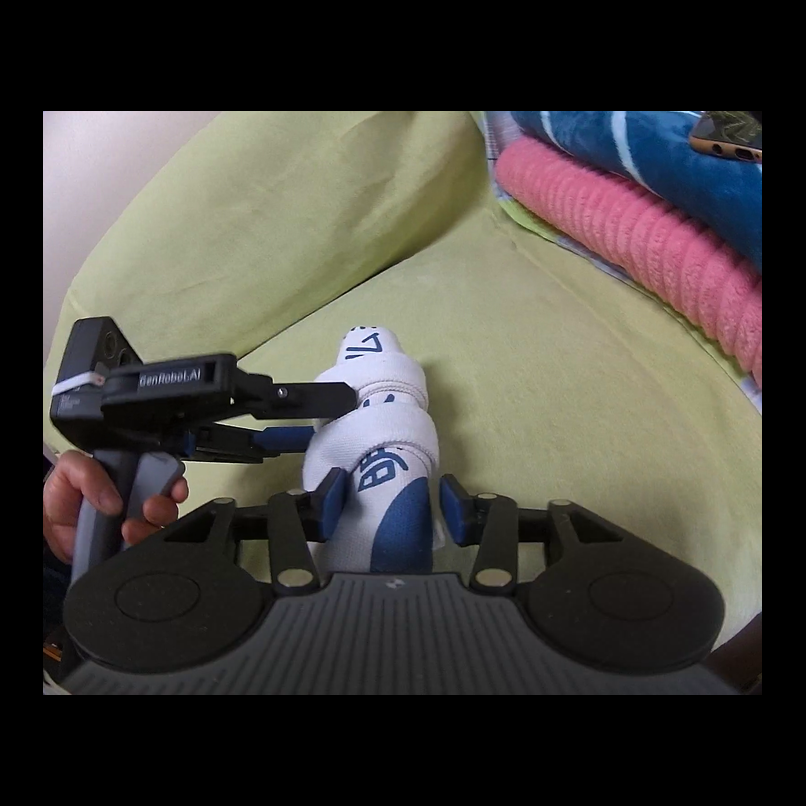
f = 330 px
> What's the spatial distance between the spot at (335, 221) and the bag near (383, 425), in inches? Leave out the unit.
18.5
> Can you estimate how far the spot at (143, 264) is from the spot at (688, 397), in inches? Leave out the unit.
33.0
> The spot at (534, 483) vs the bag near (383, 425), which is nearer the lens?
bag near (383, 425)
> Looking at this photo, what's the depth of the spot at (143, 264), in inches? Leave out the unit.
19.9
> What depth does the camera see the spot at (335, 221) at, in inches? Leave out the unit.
19.5
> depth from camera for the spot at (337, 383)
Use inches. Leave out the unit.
6.6
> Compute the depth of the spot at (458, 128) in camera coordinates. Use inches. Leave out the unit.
15.9
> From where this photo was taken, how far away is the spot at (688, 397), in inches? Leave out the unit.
6.9
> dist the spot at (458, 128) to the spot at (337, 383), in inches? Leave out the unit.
19.5
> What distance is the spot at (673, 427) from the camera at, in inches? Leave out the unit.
6.7
